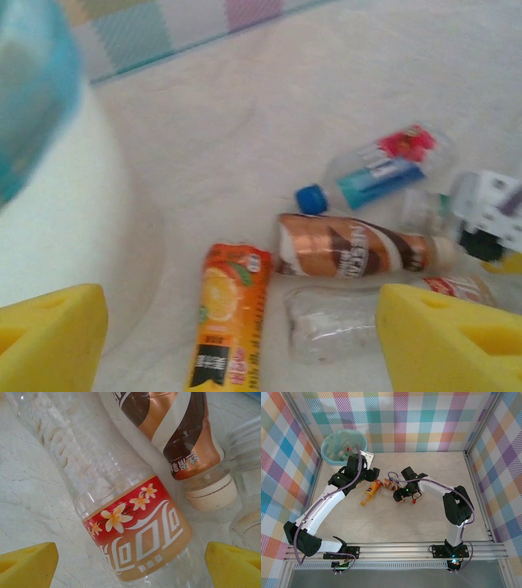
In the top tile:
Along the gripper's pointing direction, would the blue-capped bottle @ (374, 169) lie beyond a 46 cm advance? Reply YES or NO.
NO.

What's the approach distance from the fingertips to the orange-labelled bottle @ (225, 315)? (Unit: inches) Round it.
About 6 in.

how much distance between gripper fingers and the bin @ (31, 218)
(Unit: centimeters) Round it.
About 12 cm.

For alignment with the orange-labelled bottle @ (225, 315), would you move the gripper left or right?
Left.

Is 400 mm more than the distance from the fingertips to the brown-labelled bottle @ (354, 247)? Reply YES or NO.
YES.

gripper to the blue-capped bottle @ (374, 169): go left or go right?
Right.

